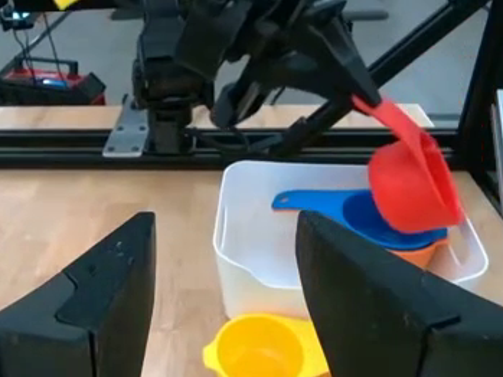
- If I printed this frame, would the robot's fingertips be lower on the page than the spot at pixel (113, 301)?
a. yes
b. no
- b
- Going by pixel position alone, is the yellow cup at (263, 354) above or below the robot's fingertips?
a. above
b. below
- b
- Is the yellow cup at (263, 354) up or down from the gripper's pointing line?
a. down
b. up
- a
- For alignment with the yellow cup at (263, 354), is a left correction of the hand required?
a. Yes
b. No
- b
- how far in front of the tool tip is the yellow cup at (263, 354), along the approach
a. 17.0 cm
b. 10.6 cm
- a
